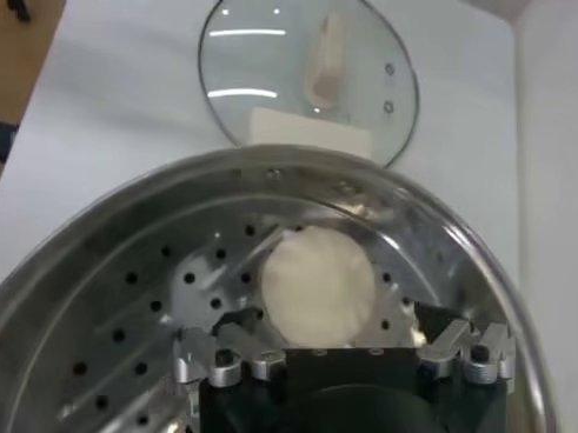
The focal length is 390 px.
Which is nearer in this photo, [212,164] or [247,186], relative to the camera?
[212,164]

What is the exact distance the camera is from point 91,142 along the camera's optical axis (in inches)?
15.86

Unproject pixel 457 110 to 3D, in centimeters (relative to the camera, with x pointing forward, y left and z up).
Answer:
(50.7, -22.7, 14.3)

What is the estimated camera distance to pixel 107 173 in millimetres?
398

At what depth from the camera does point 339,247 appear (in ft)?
0.778

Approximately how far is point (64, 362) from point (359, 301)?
16.5 cm

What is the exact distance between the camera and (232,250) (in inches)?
10.10

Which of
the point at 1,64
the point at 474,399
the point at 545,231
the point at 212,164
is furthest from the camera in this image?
the point at 1,64

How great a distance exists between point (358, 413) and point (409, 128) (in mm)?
419

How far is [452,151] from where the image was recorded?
0.486 m

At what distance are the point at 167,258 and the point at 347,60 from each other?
0.363 meters

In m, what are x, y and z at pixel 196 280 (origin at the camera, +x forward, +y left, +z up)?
(0.246, 0.057, -0.040)

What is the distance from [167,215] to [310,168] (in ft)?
0.308

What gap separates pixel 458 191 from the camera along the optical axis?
1.539 ft

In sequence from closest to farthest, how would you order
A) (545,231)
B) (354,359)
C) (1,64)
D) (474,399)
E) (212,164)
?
1. (474,399)
2. (354,359)
3. (212,164)
4. (545,231)
5. (1,64)

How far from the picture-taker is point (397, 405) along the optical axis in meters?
0.126

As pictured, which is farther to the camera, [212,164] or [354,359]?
[212,164]

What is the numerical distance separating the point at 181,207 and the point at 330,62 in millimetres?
252

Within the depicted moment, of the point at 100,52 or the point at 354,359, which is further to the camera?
the point at 100,52

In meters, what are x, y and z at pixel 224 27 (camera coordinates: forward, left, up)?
(0.471, 0.076, 0.223)

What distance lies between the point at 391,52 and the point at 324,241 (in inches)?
14.74

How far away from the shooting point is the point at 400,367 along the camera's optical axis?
0.490ft

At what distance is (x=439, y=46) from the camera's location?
1.744 ft
